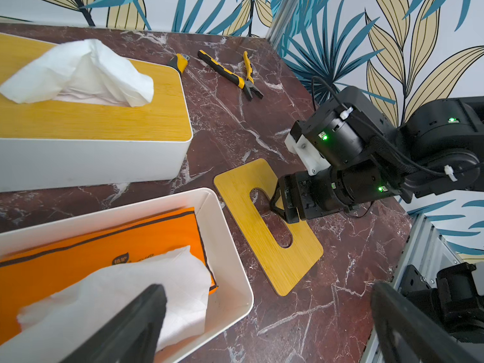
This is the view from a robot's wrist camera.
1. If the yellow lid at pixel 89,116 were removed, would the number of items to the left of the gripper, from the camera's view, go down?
yes
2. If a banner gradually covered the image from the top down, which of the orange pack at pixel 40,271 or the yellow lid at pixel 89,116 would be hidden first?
the yellow lid
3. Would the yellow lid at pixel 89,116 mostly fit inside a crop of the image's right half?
no
